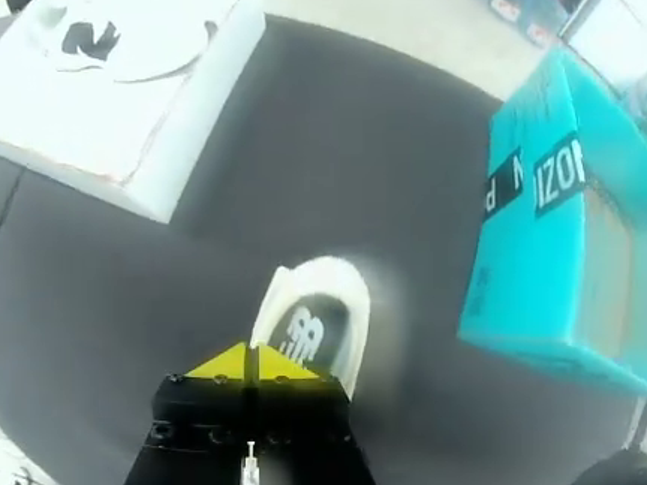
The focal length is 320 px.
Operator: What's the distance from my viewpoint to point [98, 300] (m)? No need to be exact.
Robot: The depth is 0.26 m.
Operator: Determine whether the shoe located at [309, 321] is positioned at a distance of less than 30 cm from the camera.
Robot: yep
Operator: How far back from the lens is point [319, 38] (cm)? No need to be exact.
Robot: Close to 35 cm.
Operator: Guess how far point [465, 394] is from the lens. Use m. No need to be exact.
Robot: I'd say 0.29 m.
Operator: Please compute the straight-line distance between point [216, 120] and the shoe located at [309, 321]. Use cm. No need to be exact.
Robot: Roughly 23 cm in a straight line.
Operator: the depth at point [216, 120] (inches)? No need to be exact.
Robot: That's 12 in.
